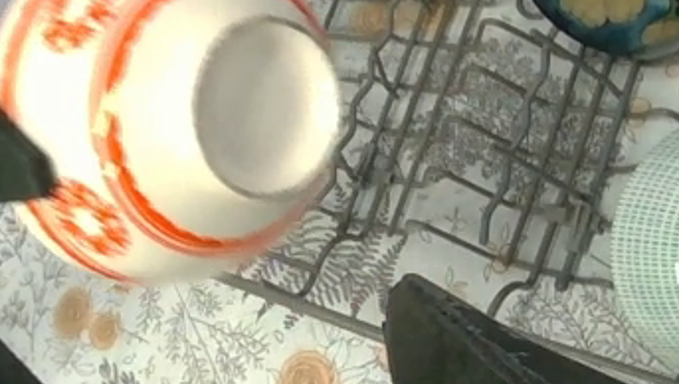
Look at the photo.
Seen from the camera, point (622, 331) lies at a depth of 16.7 in.
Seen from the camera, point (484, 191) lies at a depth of 18.9 in.
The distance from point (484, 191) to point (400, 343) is 13.5 in.
